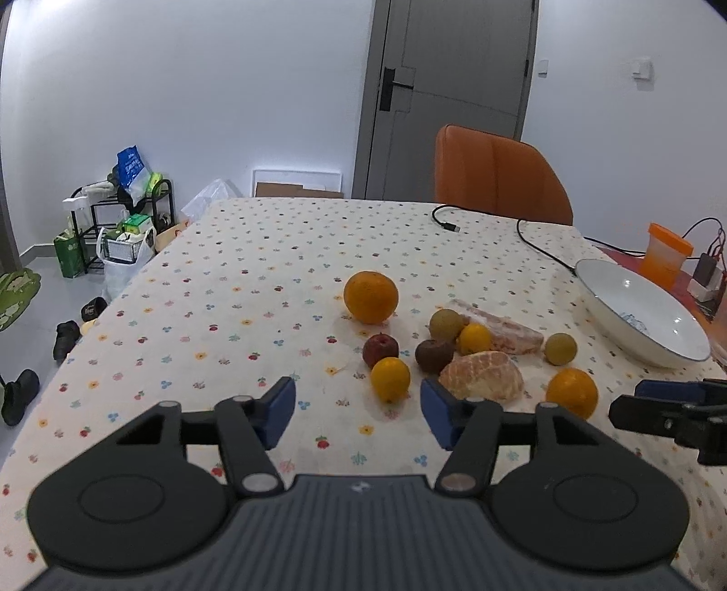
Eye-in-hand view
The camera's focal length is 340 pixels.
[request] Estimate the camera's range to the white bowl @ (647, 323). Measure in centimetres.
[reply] 31.1 centimetres
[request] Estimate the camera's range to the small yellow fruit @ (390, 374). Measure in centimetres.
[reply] 19.4 centimetres
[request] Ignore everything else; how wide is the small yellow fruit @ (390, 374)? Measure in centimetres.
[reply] 2.4 centimetres
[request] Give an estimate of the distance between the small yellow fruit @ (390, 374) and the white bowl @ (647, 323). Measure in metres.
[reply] 0.364 metres
